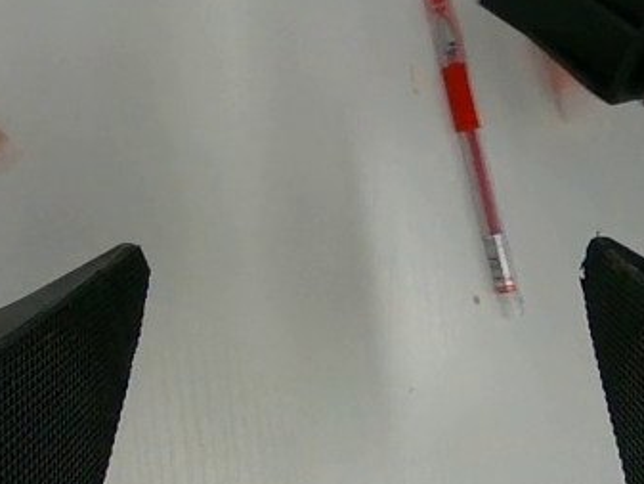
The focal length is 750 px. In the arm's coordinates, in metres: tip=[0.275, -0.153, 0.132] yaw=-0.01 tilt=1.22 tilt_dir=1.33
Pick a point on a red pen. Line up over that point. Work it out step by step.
Red pen: at (444, 25)
Spot straight below the gripper: (168, 307)
Error right in the image ≈ 0.112 m
Error up in the image ≈ 0.127 m
Image right, in the arm's axes = (cos(yaw), sin(yaw)) = (cos(-0.01), sin(-0.01)) = (1.000, -0.010)
Image up, in the arm's axes = (-sin(yaw), cos(yaw)) = (0.010, 1.000)
Move = error right × image right + error up × image up = 0.112 × (1.000, -0.010) + 0.127 × (0.010, 1.000) = (0.113, 0.126) m
Goal = tip + move = (0.275, -0.153) + (0.113, 0.126) = (0.388, -0.027) m
Distance to move = √(0.113² + 0.126²) = 0.169 m
Lined up before moving (within 0.02 m)? 0.169 ≥ 0.02, so no
